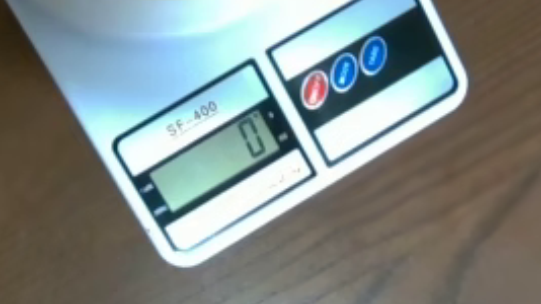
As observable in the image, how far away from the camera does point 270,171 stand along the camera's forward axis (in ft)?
0.90

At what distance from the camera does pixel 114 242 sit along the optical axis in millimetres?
279

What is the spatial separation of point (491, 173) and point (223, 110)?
0.13 meters

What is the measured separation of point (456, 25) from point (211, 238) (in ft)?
0.48

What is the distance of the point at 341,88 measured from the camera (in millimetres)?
279

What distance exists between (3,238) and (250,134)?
0.11 m

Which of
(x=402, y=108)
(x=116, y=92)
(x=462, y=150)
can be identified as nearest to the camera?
(x=116, y=92)

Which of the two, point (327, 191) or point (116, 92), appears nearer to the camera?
point (116, 92)

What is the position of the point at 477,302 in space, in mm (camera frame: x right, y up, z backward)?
(93, -69, -303)

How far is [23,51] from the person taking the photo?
0.915ft

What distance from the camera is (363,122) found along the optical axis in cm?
28.2

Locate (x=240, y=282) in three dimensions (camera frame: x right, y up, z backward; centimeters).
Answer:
(-1.4, -5.8, -28.6)

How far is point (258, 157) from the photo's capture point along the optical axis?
27.4 cm

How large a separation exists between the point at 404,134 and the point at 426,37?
0.04m

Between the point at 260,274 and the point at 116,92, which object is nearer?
the point at 116,92

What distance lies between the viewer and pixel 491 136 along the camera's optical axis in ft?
1.01

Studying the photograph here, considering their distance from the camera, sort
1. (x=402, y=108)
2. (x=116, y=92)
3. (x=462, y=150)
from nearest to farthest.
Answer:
(x=116, y=92), (x=402, y=108), (x=462, y=150)

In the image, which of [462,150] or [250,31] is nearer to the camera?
[250,31]

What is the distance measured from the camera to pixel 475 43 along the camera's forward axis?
0.31m

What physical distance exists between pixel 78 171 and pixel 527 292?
0.689 feet

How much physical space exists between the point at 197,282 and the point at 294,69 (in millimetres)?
100

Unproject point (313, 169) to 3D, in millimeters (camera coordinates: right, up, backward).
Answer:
(17, -8, -278)

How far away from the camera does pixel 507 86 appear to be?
311 mm
